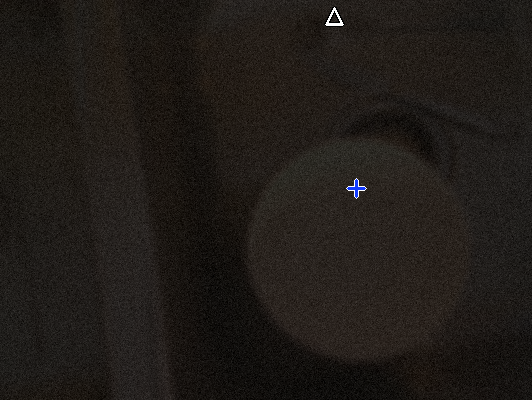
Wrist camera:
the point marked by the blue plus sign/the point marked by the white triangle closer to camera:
The point marked by the blue plus sign
